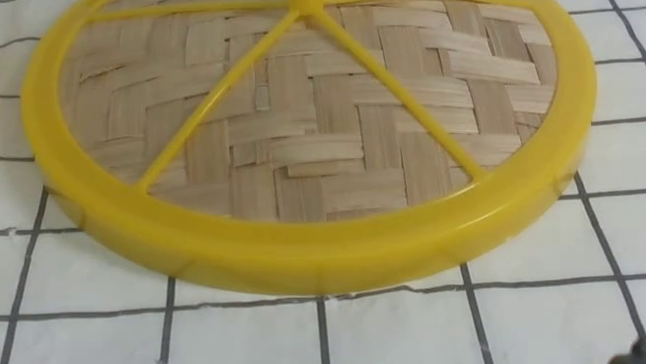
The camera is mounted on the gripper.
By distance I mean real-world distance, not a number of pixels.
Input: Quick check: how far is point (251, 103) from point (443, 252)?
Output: approx 8.5 cm
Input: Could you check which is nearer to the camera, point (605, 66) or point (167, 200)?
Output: Point (167, 200) is the nearer one.
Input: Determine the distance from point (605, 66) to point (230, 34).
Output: Looks like 15.4 cm.
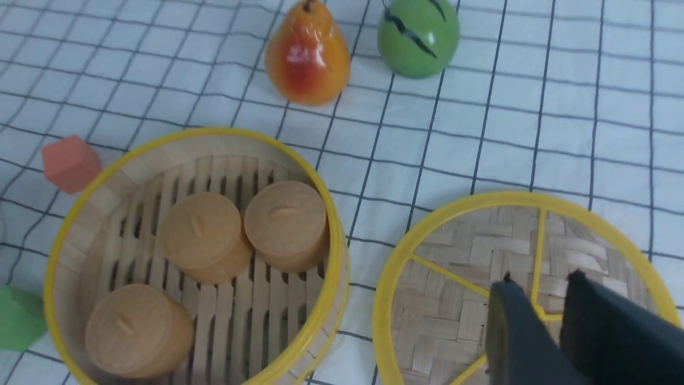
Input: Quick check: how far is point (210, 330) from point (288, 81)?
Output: approx 23.0 cm
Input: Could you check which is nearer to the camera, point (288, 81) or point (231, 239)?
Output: Point (231, 239) is the nearer one.
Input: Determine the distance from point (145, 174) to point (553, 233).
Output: Looks like 34.4 cm.
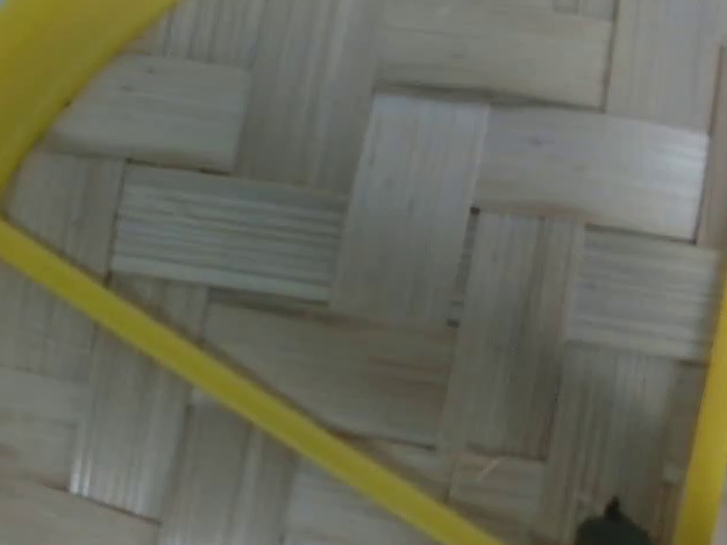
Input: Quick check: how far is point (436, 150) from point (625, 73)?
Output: approx 2.6 cm
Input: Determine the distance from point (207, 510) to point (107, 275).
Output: Looks like 3.4 cm.
